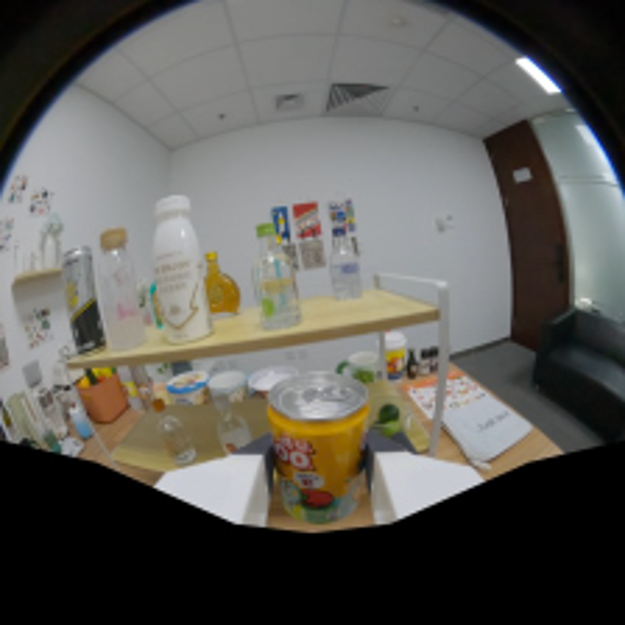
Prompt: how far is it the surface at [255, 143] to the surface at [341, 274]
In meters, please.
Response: Just about 2.16m.

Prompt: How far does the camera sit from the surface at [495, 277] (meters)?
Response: It's about 2.12m away.

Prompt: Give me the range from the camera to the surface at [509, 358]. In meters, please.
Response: It's roughly 1.89m from the lens.

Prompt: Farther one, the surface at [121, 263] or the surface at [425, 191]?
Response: That's the surface at [425, 191].

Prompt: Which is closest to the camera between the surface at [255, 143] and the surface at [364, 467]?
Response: The surface at [364, 467] is nearer.

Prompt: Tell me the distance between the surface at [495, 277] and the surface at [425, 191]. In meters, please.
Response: 1.24m or so.

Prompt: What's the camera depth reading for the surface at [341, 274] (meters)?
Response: The depth is 0.31m.

